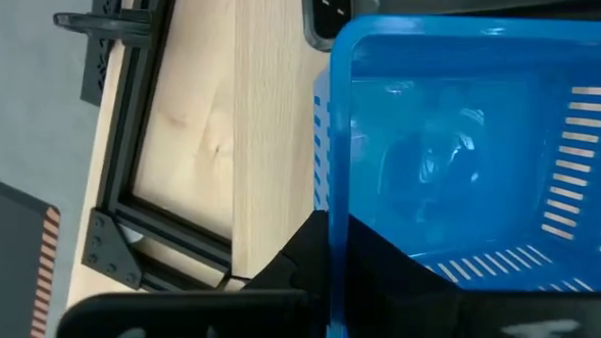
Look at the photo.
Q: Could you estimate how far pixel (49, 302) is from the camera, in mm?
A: 1397 mm
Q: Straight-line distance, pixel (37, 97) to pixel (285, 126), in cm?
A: 143.2 cm
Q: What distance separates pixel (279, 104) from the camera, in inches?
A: 8.3 in
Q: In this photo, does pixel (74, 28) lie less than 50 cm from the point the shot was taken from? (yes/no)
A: yes
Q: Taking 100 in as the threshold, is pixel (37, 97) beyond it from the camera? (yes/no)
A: no
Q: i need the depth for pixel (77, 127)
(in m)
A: 1.221 m
